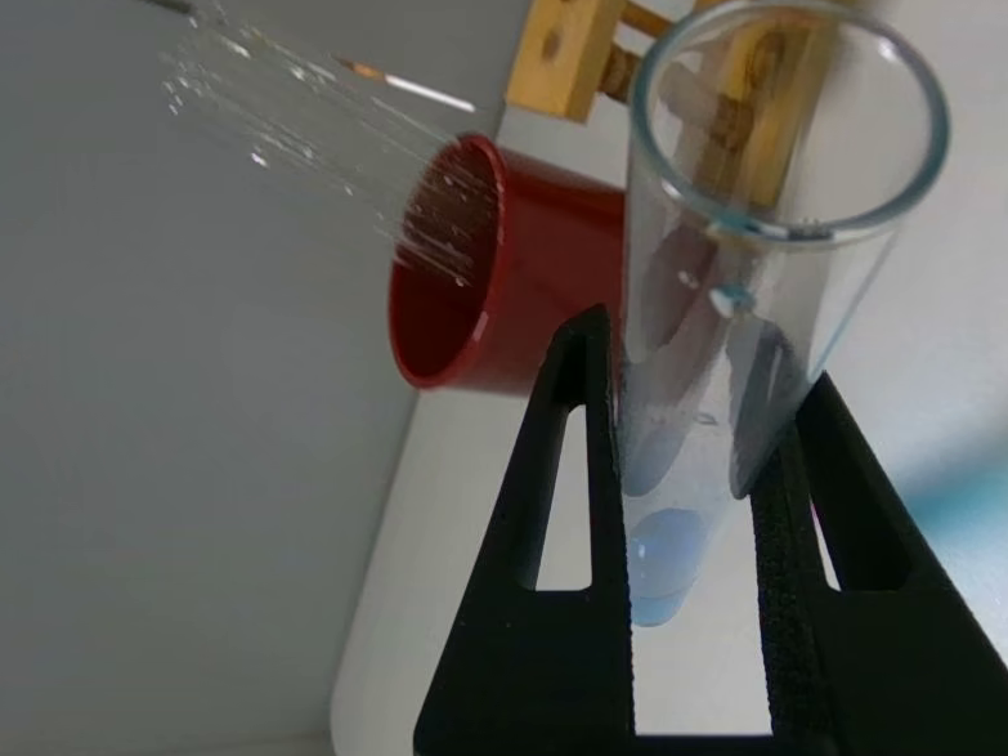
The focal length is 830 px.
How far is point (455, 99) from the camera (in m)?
0.428
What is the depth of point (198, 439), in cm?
42.9
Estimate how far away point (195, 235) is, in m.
0.391
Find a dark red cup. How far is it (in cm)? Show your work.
Position in the image: (522, 213)
Edge pixels: (498, 392), (513, 153)
Apparent span = sqrt((513 - 498)**2 + (392 - 153)**2) = 239 px
True span ~ 7.3 cm
Distance from the camera = focal length * true span / apparent span = 830 * 7.3 / 239 = 25.4 cm
